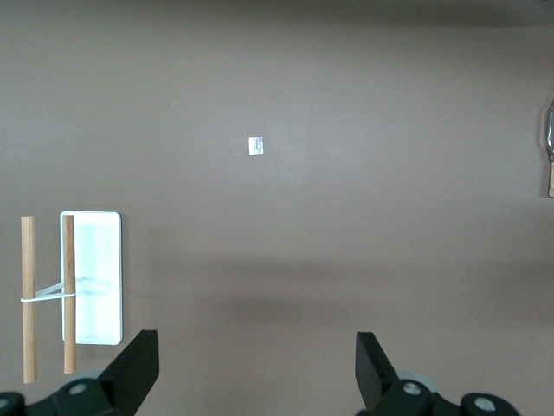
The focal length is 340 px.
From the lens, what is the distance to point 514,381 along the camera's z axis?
22.97 inches

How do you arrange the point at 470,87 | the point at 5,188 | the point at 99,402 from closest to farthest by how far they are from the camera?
the point at 99,402
the point at 470,87
the point at 5,188

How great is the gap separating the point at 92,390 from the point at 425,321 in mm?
590

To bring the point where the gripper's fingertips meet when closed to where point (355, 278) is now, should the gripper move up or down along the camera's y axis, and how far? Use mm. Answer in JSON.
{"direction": "down", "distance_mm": 54}

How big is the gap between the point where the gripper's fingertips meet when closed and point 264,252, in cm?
42.2

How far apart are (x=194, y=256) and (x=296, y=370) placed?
273 mm

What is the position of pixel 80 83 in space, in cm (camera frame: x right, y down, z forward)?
(-34.8, -22.3, 58.0)

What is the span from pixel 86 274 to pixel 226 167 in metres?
0.313

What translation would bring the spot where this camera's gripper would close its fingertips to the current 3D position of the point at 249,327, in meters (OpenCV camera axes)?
(-0.043, 0.142, 0.430)

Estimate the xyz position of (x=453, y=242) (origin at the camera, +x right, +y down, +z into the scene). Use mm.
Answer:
(299, 53, 574)

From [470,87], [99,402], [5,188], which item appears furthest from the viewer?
[5,188]

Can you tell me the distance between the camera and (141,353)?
13.2 cm

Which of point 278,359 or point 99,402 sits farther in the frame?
point 278,359

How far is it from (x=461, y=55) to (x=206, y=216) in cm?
50.9

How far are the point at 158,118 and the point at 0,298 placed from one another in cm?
43.7

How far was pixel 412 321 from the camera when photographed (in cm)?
58.4

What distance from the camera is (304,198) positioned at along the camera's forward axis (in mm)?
579

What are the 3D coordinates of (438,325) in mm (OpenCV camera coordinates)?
(278, 199, 583)

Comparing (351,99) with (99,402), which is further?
(351,99)

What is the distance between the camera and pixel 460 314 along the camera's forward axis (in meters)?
0.581

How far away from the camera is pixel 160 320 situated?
0.599m

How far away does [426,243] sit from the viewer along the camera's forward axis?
576mm

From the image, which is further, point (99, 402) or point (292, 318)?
point (292, 318)

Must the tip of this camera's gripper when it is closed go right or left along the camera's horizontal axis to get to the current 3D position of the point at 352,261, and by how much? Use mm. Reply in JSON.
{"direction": "right", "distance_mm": 137}

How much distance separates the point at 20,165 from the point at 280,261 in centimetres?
49.2

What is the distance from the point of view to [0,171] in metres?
0.593

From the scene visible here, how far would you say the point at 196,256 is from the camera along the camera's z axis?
59.0 cm
